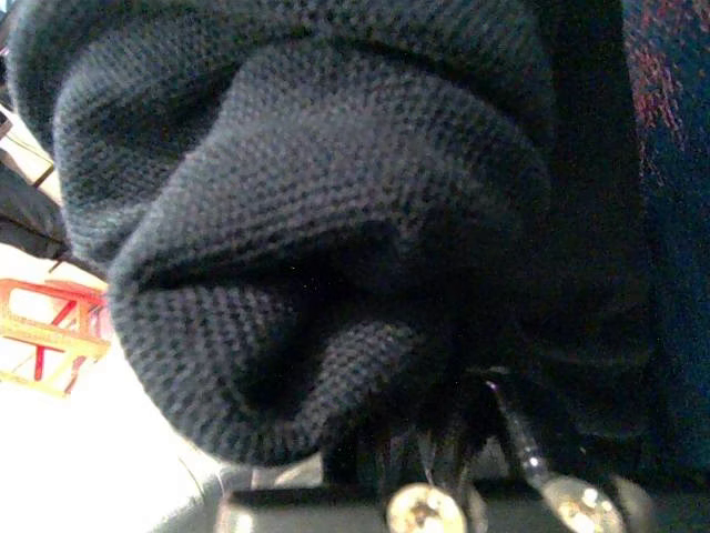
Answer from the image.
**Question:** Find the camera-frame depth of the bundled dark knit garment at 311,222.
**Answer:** approximately 48 millimeters

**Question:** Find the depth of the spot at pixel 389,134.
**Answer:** approximately 49 millimeters

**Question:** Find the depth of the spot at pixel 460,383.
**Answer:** approximately 70 millimeters

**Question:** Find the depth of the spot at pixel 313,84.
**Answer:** approximately 51 millimeters

